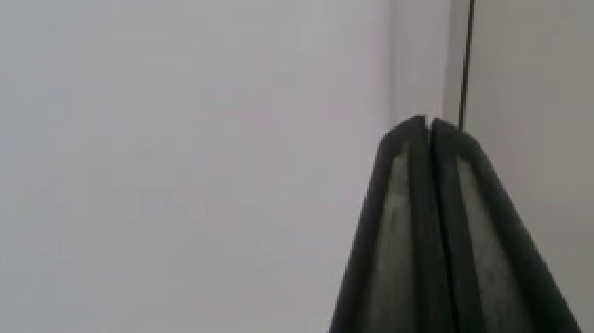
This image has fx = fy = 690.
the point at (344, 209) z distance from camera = 680 mm
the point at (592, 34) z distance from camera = 283 mm
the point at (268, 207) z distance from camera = 686 mm
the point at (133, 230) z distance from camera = 708 mm
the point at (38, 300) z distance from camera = 775 mm
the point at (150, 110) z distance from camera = 619 mm
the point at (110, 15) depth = 565 mm
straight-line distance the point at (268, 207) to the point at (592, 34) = 442 mm
